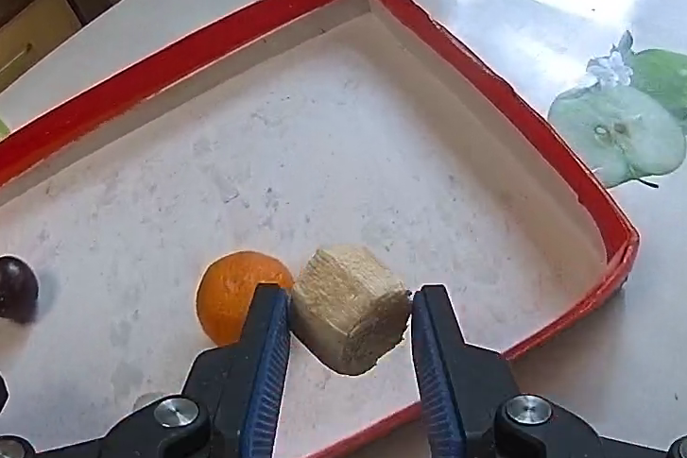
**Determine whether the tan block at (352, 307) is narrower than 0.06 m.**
yes

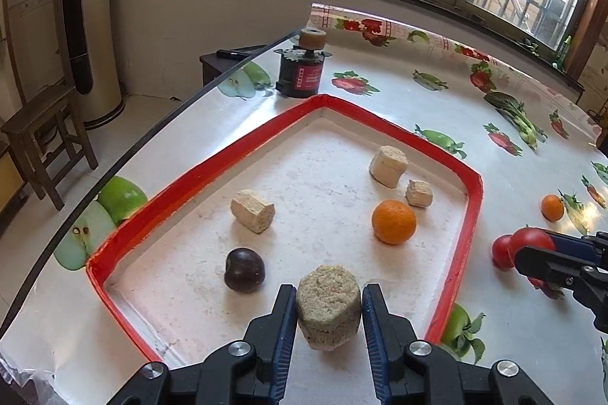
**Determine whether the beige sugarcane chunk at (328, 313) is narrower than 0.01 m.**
no

